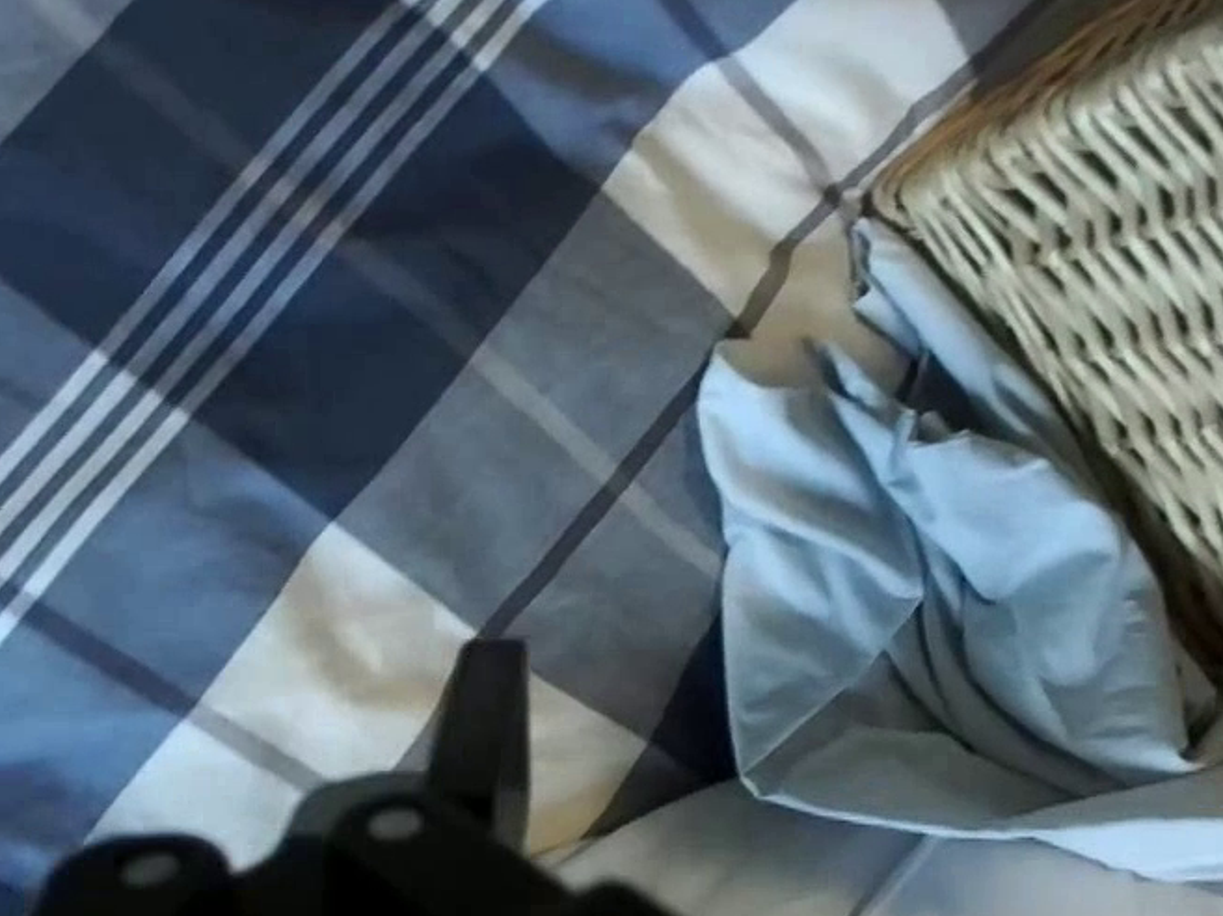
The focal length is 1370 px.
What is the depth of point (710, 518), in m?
0.544
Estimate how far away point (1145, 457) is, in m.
0.537
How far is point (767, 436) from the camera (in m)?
0.532
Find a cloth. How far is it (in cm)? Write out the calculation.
Position in the image: (970, 699)
Endpoints: (743, 774), (1122, 523)
Apparent span = sqrt((1122 - 743)**2 + (774 - 523)**2) = 455 px
Physical span ~ 17.6 cm
Distance from the camera = focal length * physical span / apparent span = 1370 * 17.6 / 455 = 53.0 cm
